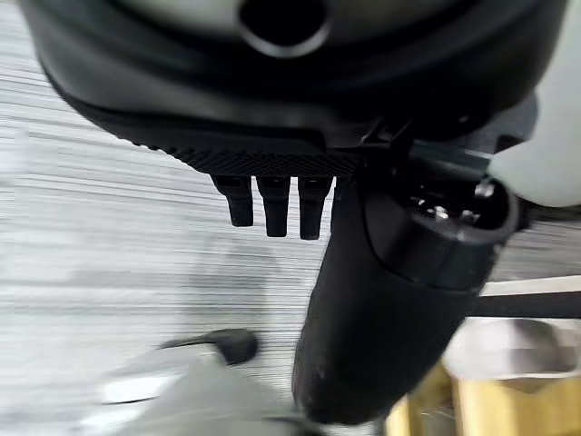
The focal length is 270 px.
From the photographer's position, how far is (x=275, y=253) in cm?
60.3

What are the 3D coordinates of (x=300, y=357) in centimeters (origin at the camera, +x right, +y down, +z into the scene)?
(-0.1, 4.0, 8.6)

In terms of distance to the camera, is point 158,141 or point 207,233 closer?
point 158,141

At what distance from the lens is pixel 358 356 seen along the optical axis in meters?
0.068

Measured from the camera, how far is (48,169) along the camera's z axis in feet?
1.708

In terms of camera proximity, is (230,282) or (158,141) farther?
(230,282)

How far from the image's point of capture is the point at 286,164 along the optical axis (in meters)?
0.075

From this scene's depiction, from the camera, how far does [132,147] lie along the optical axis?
563 millimetres

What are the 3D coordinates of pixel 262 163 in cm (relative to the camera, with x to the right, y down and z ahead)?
(-1.1, -1.8, 7.6)

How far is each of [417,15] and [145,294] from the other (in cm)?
60.7

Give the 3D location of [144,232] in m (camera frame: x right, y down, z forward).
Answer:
(-0.312, 0.008, 0.545)

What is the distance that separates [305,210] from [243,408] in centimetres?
14.0

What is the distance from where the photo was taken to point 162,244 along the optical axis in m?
0.550

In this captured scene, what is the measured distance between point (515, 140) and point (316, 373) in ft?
0.243

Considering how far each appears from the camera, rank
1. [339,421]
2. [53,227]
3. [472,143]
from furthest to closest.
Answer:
[53,227] → [339,421] → [472,143]

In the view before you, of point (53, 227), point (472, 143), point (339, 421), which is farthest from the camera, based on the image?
point (53, 227)

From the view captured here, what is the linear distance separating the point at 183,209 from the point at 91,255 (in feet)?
0.601

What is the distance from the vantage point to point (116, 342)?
1.679 ft

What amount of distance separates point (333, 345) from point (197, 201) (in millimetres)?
565

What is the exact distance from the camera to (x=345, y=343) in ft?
0.220

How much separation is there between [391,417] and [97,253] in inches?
24.96

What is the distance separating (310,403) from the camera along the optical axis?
0.281 ft

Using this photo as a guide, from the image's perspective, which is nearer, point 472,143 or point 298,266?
point 472,143
